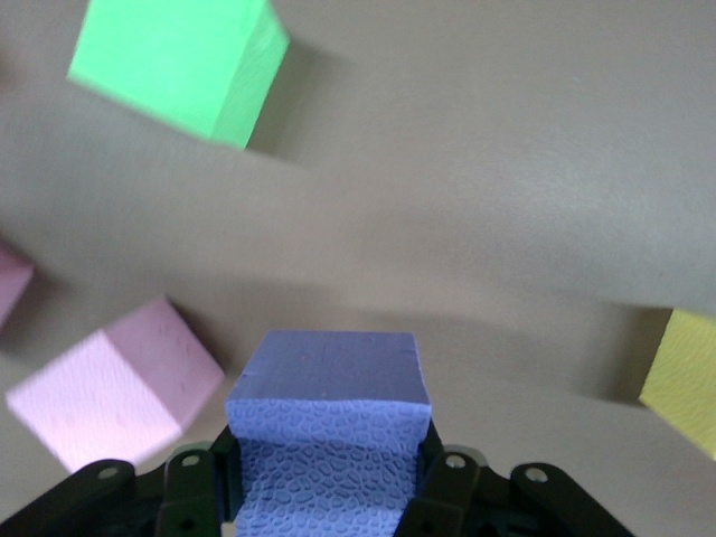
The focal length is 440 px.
How far does the purple block at (x=330, y=376) lie from the point of view of this shot in inches?
Answer:
Approximately 5.4 inches.
How far is the purple block at (x=330, y=376) to the surface at (x=459, y=376) in inches?
Answer:
Approximately 5.8 inches.
What's the range from the camera to the surface at (x=652, y=437) in inches?
Answer:
Approximately 10.7 inches.
How distant is the surface at (x=652, y=437) from the surface at (x=538, y=224) in inches?
Answer:
Approximately 6.3 inches.
The surface at (x=133, y=153) — depth in inches?
Answer:
Approximately 9.3 inches.
I need to know which of the surface at (x=310, y=488) and the surface at (x=49, y=229) is farther from the camera.
Answer:
The surface at (x=49, y=229).
